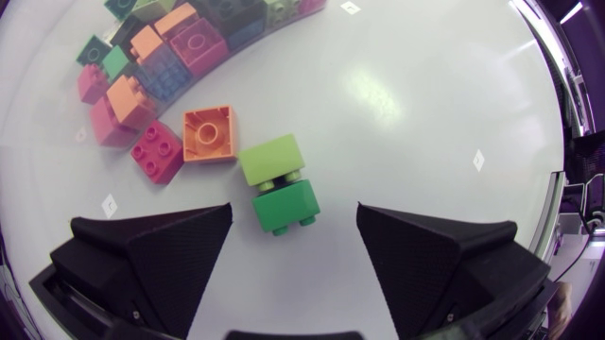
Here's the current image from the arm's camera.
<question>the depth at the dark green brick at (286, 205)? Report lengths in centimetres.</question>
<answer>Around 11 centimetres.</answer>
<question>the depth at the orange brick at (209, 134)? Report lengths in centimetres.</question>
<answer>Around 13 centimetres.</answer>
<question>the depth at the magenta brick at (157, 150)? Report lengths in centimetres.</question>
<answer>Around 12 centimetres.</answer>
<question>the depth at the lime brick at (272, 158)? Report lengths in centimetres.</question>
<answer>Around 11 centimetres.</answer>
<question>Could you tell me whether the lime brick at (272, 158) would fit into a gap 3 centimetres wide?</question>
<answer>Yes.</answer>
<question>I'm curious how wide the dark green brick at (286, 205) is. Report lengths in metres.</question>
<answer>Around 0.02 metres.</answer>
